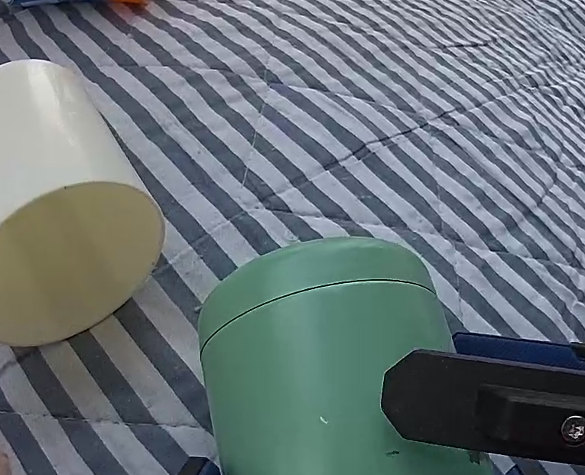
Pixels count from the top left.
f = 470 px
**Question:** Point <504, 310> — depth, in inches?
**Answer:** about 8.4 in

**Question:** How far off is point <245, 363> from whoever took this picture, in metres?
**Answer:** about 0.113 m

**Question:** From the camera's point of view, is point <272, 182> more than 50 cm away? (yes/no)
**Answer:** no

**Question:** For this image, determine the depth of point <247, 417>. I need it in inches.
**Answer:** about 4.3 in

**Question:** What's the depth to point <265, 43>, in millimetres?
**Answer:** about 309 mm

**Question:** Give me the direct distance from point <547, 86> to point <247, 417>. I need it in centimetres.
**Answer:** about 42.2 cm

